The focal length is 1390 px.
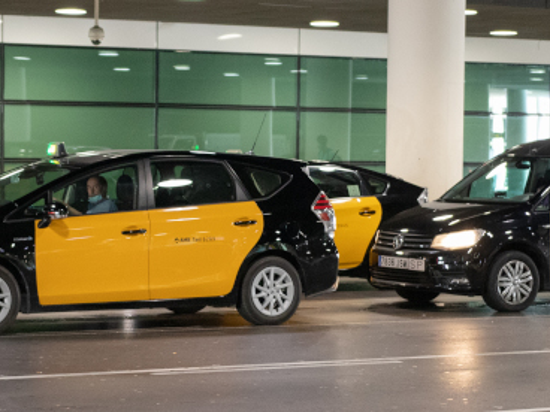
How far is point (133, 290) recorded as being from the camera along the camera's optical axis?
11024mm

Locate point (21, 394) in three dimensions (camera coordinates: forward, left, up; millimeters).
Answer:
(8011, 1468, -1096)

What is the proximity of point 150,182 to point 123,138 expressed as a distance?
48.7ft

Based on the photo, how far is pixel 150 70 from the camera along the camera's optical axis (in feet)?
85.1

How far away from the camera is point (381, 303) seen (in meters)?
14.1

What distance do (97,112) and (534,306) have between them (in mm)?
13512

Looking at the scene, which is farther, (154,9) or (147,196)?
(154,9)

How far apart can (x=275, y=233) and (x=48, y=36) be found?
14.4 metres

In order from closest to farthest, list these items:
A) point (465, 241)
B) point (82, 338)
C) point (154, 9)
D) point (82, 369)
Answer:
point (82, 369)
point (82, 338)
point (465, 241)
point (154, 9)

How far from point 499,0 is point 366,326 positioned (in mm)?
11420

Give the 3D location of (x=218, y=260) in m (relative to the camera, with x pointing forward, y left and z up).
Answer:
(11.37, 0.46, -0.45)

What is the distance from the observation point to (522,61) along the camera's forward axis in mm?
29088

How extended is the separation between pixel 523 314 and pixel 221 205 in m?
3.32

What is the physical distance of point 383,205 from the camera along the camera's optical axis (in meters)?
14.5

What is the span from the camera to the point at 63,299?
10780 millimetres

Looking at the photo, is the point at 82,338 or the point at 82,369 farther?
the point at 82,338

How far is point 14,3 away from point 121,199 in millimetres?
12446

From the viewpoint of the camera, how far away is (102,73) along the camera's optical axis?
2557cm

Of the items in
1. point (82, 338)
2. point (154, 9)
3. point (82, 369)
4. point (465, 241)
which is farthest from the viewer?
point (154, 9)

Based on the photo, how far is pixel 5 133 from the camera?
25.1 m

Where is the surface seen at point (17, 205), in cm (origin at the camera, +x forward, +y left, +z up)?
(1074, 200, 1)

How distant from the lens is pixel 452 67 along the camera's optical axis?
1943 centimetres

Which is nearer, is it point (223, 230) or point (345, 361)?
point (345, 361)
